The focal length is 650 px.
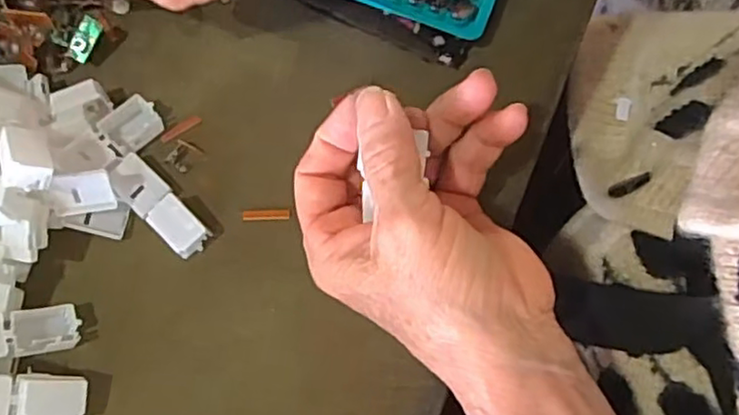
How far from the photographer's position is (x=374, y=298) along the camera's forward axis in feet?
0.790

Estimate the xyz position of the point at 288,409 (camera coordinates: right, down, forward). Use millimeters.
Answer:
(-36, 89, 277)

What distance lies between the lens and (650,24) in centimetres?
44.1

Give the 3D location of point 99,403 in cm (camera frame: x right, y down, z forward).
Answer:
(-11.9, 8.7, 27.5)

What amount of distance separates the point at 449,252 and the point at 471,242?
0.43 inches

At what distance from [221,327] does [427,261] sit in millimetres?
113

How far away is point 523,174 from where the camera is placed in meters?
0.313

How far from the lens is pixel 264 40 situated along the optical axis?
33.8 centimetres

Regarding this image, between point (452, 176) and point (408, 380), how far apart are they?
0.090 metres

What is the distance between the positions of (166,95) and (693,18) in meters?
0.338

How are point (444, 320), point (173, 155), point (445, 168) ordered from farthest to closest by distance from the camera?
point (173, 155)
point (445, 168)
point (444, 320)

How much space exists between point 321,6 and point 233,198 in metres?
0.109

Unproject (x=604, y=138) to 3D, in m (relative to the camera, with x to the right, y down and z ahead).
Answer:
(0.132, -0.038, 0.379)

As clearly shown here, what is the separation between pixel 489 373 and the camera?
22.6 centimetres

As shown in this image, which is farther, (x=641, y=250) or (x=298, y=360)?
(x=641, y=250)

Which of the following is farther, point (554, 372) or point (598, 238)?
point (598, 238)

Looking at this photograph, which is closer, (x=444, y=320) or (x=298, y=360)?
(x=444, y=320)

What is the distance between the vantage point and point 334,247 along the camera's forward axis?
25.1 centimetres

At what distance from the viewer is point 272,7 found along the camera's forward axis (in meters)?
0.340

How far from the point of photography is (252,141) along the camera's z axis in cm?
31.9

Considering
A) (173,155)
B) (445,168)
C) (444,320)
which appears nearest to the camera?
(444,320)

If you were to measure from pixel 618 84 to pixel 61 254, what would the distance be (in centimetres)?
32.8

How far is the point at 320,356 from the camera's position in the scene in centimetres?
28.2
